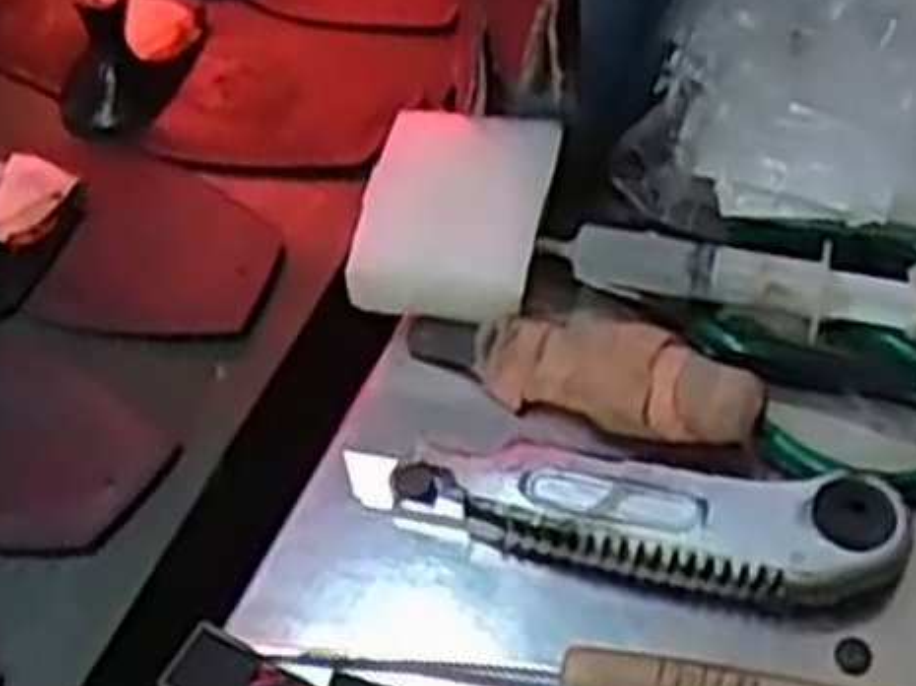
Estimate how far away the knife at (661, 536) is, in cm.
44.3
